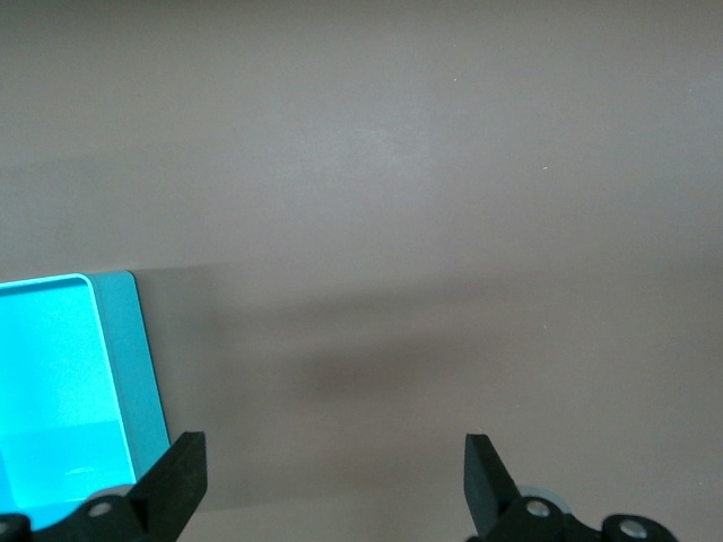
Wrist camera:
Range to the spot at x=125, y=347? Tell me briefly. In camera coordinates, the spot at x=125, y=347 has a depth of 515 millimetres.
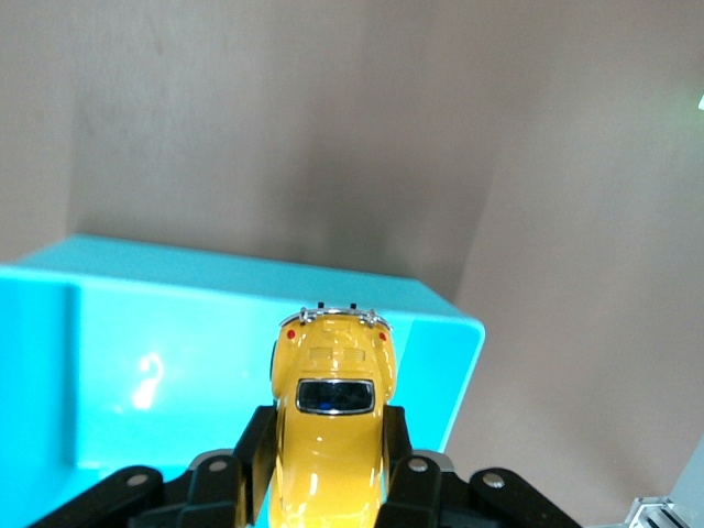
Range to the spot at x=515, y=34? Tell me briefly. In camera coordinates, the spot at x=515, y=34 has a depth of 342 millimetres.
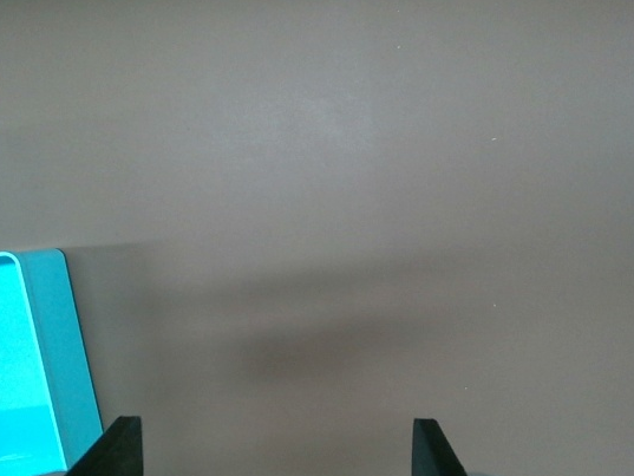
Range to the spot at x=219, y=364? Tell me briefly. In camera coordinates, the spot at x=219, y=364 has a depth of 561 millimetres.
